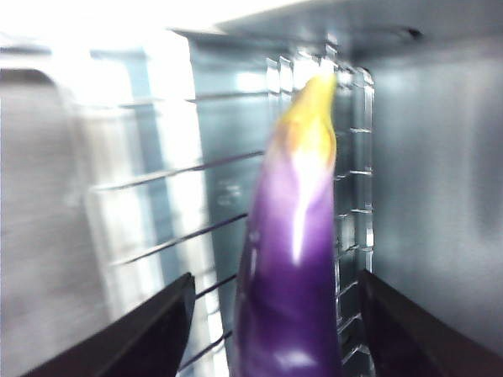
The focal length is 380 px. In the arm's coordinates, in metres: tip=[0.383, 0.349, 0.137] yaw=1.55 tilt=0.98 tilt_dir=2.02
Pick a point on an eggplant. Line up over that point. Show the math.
Eggplant: at (294, 270)
Going straight down, the gripper lands at: (111, 254)
Gap right in the image ≈ -0.018 m, after correcting for the viewing angle (in raw pixels, the point is right of the landing spot)
Gap up in the image ≈ 0.009 m, after correcting for the viewing angle (in raw pixels, the point is below the landing spot)
Image right, in the arm's axes = (cos(yaw), sin(yaw)) = (cos(1.55), sin(1.55)) = (0.021, 1.000)
Image up, in the arm's axes = (-sin(yaw), cos(yaw)) = (-1.000, 0.021)
Move = gap right × image right + gap up × image up = -0.018 × (0.021, 1.000) + 0.009 × (-1.000, 0.021) = (-0.009, -0.018) m
Target = tip + move = (0.383, 0.349) + (-0.009, -0.018) = (0.374, 0.331) m
Distance to move = √((-0.009)² + (-0.018)²) = 0.02012 m
Lined up already (within 0.02 m)? 0.02012 ≥ 0.02, so no
